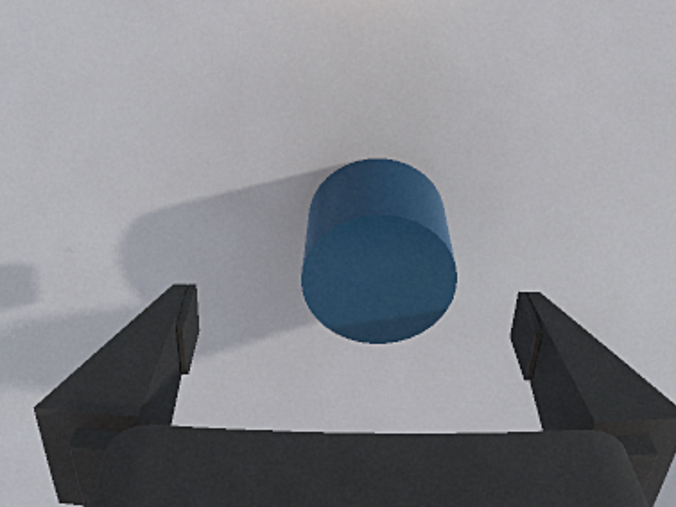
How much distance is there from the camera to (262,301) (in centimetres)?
21.4

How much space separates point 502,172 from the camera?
0.191 metres

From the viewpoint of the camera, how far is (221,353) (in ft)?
0.739

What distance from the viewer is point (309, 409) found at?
9.30 inches

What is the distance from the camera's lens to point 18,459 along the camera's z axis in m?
0.257

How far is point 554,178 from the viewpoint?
0.629ft

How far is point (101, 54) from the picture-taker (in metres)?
0.177

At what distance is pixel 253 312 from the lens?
0.711ft
